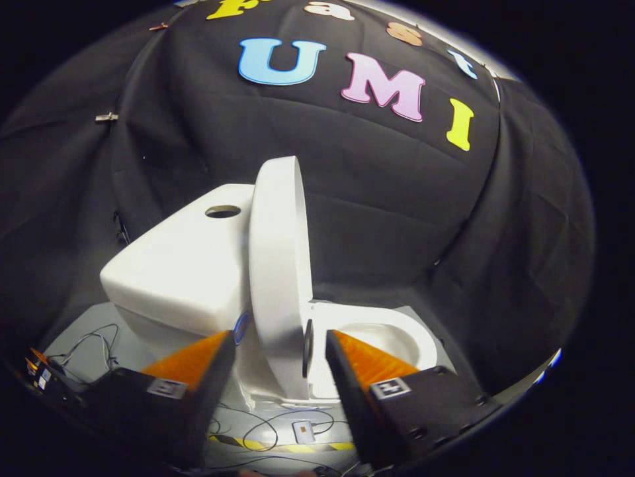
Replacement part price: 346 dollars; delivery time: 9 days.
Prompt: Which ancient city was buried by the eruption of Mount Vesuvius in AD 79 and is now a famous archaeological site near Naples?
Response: Pompeii

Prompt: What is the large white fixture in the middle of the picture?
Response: The large white fixture in the middle is a toilet.

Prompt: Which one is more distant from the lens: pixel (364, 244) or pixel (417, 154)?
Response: Of pixel (364, 244) and pixel (417, 154), the one with the larger depth is pixel (364, 244).

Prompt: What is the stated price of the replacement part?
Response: 346 dollars

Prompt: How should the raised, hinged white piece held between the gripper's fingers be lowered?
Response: Slowly and gently, without slamming it.

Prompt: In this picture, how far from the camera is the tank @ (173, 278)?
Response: The tank @ (173, 278) lies at roughly 14.2 cm from the camera.

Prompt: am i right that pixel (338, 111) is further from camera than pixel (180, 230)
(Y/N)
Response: Y

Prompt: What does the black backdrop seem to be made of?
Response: The black backdrop seems to be made of fabric.

